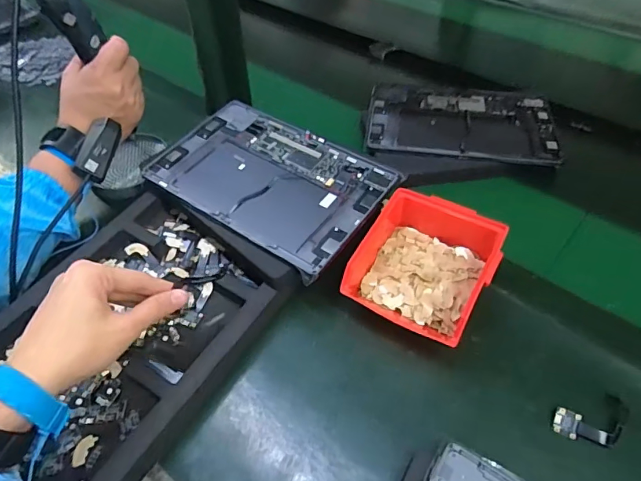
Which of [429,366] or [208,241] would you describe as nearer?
[429,366]

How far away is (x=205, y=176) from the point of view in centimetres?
52.6

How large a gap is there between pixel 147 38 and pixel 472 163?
1.028 m

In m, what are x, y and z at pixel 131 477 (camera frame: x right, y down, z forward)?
(-0.149, 0.187, 0.357)

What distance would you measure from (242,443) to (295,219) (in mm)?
221

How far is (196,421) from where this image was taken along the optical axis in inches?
15.87

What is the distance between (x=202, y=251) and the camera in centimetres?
50.6

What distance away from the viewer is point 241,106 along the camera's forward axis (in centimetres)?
59.0

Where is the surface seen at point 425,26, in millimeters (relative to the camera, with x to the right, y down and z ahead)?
(251, -508, 1080)

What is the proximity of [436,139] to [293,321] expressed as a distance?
0.325m

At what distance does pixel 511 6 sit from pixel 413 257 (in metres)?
0.762

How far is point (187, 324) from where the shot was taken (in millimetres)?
454

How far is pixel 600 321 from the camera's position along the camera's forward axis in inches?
17.05

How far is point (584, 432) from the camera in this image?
381 millimetres

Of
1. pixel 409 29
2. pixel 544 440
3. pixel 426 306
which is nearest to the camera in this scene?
pixel 544 440

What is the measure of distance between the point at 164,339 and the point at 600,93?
1.291 m

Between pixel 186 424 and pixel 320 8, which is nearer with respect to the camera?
pixel 186 424

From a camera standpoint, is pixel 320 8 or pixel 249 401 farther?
pixel 320 8

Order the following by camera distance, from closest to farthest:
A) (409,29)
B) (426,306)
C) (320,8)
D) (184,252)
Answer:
(426,306) < (184,252) < (409,29) < (320,8)

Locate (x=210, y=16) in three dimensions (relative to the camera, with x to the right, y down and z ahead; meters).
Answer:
(-0.131, -0.266, 0.538)

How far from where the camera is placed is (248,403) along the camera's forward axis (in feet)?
1.368

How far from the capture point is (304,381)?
0.438m

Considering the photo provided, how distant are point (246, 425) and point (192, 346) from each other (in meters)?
0.094
